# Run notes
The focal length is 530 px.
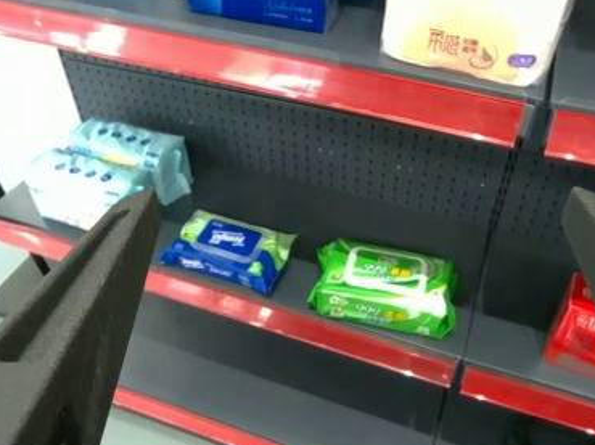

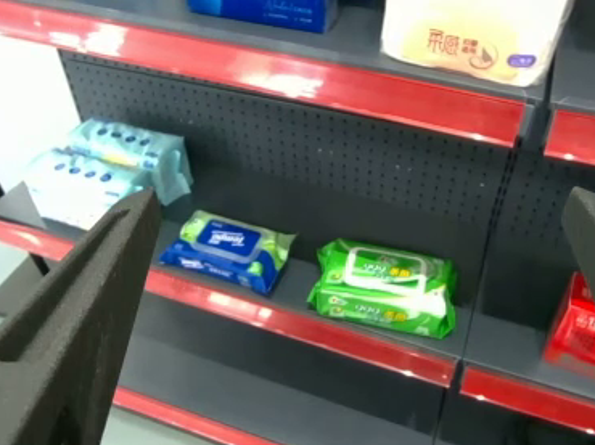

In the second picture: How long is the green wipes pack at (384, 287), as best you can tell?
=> 17.7 cm
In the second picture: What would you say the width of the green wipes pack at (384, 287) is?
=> 10.8 cm
